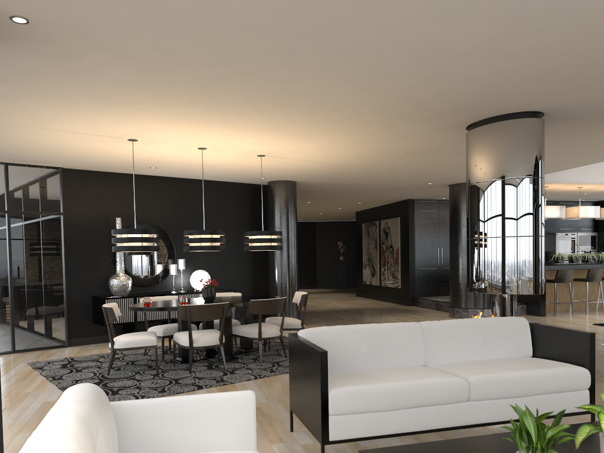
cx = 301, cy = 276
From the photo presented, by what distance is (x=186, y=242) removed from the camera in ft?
21.5

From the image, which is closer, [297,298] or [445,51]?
[445,51]

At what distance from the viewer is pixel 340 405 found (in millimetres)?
3162

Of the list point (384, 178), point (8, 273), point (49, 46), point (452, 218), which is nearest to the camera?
point (49, 46)

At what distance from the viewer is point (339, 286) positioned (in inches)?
824

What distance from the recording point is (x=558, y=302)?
10842 millimetres

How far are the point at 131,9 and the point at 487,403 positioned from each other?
3257 millimetres

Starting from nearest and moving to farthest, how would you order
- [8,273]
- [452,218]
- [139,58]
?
[139,58] → [8,273] → [452,218]

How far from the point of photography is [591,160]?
8.14 metres

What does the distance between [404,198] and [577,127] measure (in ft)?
23.7

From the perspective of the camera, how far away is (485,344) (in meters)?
4.11

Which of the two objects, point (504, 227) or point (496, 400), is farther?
point (504, 227)

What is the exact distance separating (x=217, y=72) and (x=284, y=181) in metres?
5.66

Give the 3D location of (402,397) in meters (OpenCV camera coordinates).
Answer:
(0.63, 0.76, 3.26)

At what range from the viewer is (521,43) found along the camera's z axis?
3522 mm

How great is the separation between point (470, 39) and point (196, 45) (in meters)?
1.82

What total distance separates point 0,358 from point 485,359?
640 cm

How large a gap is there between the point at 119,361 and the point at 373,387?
4479 mm

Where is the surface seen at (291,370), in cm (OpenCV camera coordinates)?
(-8, 70, 386)

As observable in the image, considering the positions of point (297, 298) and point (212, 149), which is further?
point (297, 298)

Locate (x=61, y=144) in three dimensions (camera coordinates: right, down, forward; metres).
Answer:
(-2.92, -1.60, 6.31)

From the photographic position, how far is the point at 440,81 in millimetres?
4274

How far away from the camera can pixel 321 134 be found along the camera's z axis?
6065 millimetres
